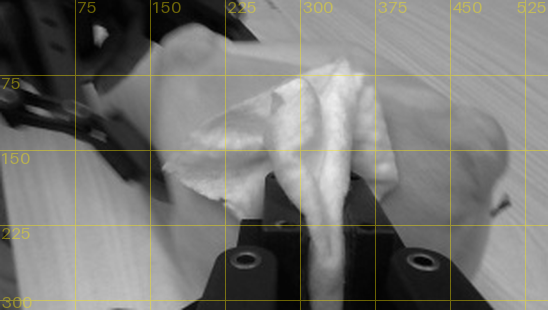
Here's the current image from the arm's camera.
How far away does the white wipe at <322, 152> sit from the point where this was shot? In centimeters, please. 9.0 cm
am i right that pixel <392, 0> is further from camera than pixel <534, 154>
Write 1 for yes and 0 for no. 1
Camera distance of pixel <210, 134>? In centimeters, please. 10.2 cm
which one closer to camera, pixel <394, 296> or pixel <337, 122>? Pixel <394, 296>
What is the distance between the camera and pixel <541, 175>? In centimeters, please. 24.2 cm
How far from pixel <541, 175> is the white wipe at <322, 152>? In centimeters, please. 21.8 cm
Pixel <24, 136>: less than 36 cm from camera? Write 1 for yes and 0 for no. 1
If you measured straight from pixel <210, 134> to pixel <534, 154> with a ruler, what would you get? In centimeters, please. 24.1 cm
